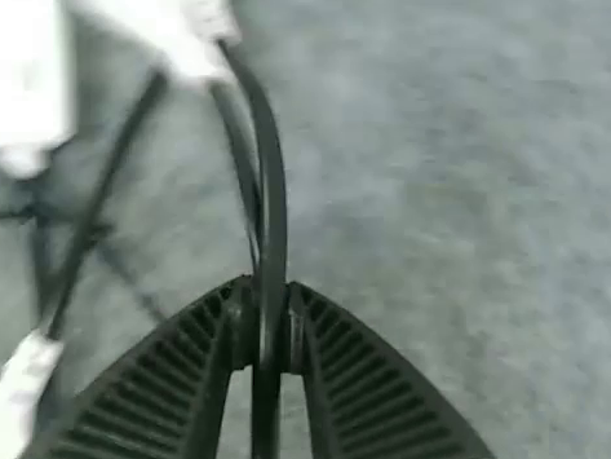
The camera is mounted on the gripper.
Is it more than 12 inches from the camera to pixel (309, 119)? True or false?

false

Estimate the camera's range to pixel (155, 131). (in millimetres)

Depth: 178 millimetres.

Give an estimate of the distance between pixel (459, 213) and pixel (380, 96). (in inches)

About 2 inches, straight-line.

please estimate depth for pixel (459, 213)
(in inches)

That's 8 inches.

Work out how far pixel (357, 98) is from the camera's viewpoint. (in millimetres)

Its depth is about 201 millimetres.

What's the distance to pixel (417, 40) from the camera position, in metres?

That's 0.21 metres.

